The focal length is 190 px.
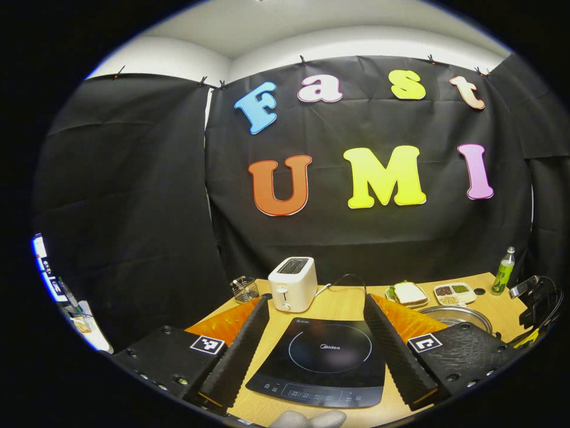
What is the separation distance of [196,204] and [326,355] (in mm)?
903

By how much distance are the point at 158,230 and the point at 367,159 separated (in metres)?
1.022

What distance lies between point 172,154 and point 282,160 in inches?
22.88

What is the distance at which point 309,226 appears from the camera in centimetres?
83.0

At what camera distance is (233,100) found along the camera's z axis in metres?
0.939

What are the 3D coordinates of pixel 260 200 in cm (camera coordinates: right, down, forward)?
(-11.5, -7.5, 89.3)

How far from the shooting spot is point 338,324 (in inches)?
16.28

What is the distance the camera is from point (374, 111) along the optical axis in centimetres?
69.4

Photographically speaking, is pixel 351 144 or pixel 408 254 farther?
pixel 351 144

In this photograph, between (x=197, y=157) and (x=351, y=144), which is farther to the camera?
(x=197, y=157)

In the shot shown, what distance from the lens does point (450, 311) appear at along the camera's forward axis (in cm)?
29.3

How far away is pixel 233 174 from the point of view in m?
0.937

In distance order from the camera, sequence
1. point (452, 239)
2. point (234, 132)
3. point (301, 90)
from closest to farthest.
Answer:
point (452, 239), point (301, 90), point (234, 132)

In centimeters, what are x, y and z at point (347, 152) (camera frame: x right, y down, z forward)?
(26.4, -31.2, 76.6)

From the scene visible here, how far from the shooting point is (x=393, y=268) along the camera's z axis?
70.1cm

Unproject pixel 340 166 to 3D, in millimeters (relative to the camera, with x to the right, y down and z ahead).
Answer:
(236, -240, 778)

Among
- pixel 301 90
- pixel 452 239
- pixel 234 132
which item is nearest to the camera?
pixel 452 239

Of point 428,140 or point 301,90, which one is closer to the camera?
point 428,140

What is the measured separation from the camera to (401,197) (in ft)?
2.266

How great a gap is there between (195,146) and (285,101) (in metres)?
0.544

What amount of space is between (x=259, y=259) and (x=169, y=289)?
0.521 m

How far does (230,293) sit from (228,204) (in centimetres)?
57.3

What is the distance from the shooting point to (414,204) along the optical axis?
0.668 m
